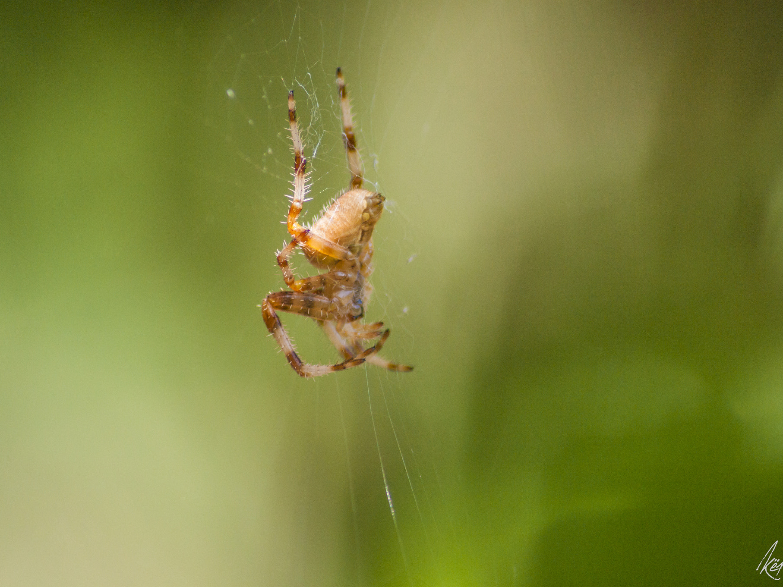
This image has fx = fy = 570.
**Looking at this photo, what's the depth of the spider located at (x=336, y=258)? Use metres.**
About 0.050 metres.

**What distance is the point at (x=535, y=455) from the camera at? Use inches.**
About 2.0 inches.

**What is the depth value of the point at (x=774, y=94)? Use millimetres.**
About 53 millimetres.

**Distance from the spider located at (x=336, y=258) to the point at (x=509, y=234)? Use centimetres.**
About 2.8 centimetres.

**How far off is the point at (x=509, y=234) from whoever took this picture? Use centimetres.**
About 7.0 centimetres.

